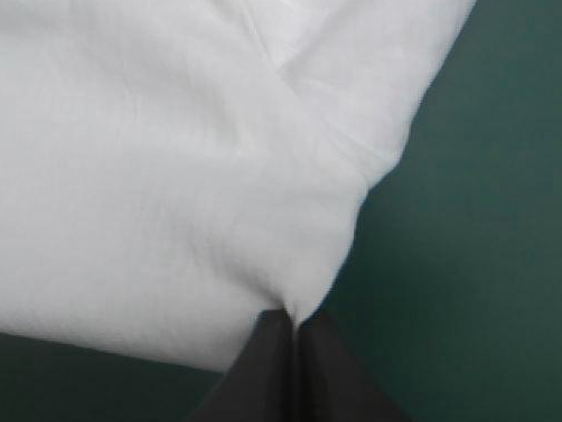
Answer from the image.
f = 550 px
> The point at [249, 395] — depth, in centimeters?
~8.4cm
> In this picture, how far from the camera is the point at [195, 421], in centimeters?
~7.8cm
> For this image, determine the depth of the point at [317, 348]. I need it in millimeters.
~99mm
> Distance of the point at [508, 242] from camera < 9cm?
no
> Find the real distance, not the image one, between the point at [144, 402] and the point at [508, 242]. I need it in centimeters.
~15.2cm
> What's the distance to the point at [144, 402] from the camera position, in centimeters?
~22.1cm
